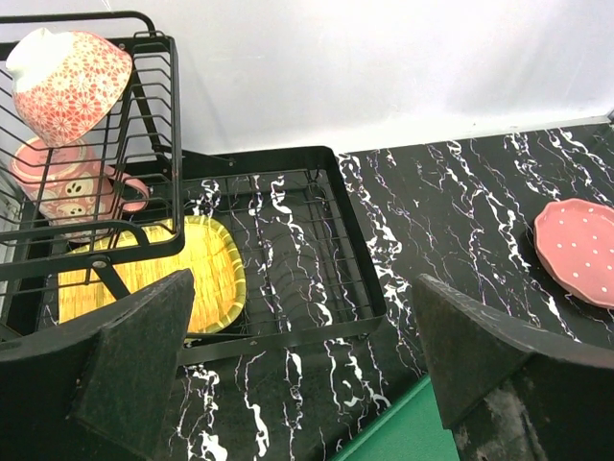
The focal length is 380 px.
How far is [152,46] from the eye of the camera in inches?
15.33

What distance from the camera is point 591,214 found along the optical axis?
61.3 centimetres

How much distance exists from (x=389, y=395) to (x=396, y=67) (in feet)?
1.542

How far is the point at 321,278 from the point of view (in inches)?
20.60

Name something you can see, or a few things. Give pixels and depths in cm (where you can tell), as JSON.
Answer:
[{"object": "box", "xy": [408, 429], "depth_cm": 34.0}, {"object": "pink floral cup", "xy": [67, 82], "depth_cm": 31.2}, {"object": "pink mug", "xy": [58, 178], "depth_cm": 39.9}, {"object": "yellow plate", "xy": [156, 275]}, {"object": "flat black dish rack", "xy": [288, 259], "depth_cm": 53.5}]

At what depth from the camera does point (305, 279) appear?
519 millimetres

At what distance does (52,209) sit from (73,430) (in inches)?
16.87

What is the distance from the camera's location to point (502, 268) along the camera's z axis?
55.5 centimetres

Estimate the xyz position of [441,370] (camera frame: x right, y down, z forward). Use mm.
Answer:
(42, 43, 118)

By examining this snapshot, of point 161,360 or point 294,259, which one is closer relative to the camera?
point 161,360

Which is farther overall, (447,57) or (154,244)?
(447,57)

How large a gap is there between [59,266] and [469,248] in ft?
1.727

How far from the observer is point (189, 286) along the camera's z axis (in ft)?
0.462

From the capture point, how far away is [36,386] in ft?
0.204

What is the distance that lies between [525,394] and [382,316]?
0.351 meters

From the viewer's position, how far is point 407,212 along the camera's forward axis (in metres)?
0.602

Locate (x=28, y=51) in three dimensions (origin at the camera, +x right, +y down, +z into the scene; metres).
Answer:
(-0.234, -0.153, 0.310)

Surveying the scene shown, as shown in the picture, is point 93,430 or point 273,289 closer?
point 93,430
